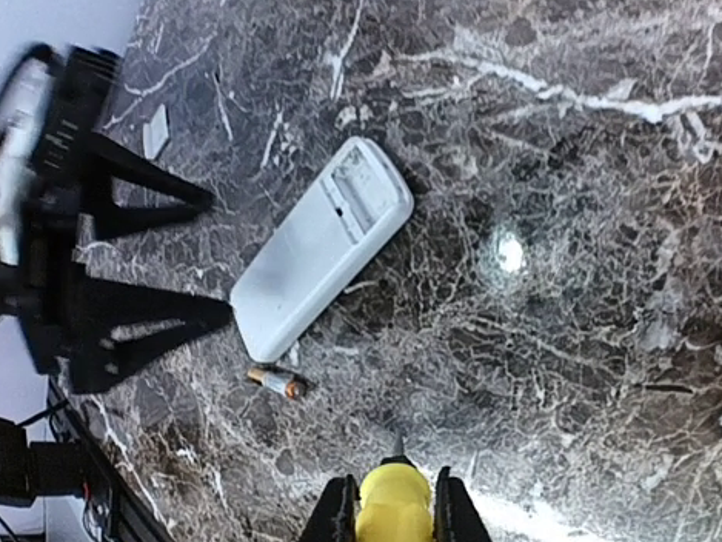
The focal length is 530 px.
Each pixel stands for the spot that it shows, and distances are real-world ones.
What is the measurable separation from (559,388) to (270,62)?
0.969 feet

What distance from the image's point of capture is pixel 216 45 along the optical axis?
42.5 centimetres

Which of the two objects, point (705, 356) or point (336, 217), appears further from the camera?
point (336, 217)

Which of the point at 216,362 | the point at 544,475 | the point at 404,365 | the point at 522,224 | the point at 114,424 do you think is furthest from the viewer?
the point at 114,424

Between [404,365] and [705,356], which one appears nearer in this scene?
[705,356]

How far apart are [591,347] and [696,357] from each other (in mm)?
40

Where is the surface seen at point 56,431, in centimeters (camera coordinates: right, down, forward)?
(-40.9, 22.0, 60.9)

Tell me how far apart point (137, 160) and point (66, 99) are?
101mm

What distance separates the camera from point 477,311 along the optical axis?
21.7 centimetres

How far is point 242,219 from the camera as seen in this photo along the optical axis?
0.350 meters

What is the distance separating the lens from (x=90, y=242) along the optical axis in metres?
0.590

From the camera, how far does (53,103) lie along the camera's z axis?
0.162m

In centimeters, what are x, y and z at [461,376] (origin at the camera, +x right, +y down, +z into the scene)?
(4.2, 4.5, 21.9)

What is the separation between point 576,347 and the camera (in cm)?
18.5

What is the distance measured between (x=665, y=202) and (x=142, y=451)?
0.438 metres

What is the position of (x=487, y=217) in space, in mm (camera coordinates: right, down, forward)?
(54, -22, 219)

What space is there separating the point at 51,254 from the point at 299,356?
0.143m

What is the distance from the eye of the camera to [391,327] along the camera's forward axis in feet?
0.813

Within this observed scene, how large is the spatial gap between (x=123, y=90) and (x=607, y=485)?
654mm

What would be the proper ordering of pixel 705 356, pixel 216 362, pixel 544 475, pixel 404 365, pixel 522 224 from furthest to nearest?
pixel 216 362 → pixel 404 365 → pixel 522 224 → pixel 544 475 → pixel 705 356

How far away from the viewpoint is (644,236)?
0.562ft

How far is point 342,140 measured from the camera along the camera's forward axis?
0.947 feet

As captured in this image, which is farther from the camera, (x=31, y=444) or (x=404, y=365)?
(x=31, y=444)
